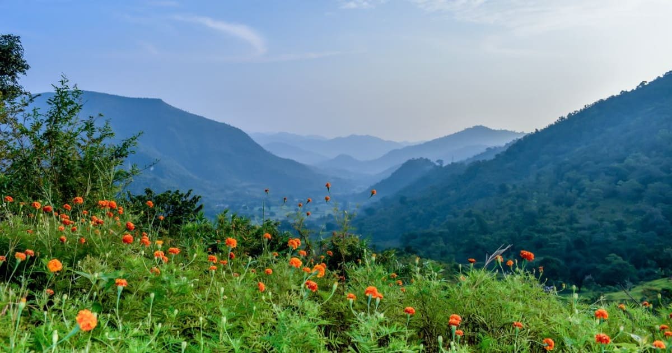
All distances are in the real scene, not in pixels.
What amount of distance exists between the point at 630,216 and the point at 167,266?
8838cm

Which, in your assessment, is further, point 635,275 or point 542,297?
point 635,275

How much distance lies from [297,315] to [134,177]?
593cm

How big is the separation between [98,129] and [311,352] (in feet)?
24.6

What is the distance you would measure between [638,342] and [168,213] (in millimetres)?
7488

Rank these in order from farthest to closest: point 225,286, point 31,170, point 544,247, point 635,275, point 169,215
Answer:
point 544,247 > point 635,275 > point 169,215 > point 31,170 > point 225,286

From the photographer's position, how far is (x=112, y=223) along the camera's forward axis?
3.93 m

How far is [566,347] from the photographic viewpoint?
8.49 feet

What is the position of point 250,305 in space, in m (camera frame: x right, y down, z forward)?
(-0.58, 0.88, 2.64)

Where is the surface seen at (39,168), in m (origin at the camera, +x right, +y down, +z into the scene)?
(-4.97, -0.14, 6.51)

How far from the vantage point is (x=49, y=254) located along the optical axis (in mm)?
3074

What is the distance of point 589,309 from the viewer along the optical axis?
3445 millimetres

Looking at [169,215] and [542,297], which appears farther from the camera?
[169,215]

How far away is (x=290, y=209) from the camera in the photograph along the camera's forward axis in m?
7.00

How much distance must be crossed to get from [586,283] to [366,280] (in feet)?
196

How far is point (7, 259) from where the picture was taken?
3113mm

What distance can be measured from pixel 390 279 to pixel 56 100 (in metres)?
6.45

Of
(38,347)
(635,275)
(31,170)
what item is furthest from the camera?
(635,275)

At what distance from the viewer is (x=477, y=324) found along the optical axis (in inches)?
116

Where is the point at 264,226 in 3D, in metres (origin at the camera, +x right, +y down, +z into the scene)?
(-1.28, 0.90, 6.98)

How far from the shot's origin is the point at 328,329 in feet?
9.87

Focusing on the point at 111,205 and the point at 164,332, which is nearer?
the point at 164,332

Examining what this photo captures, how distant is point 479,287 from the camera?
10.5 ft
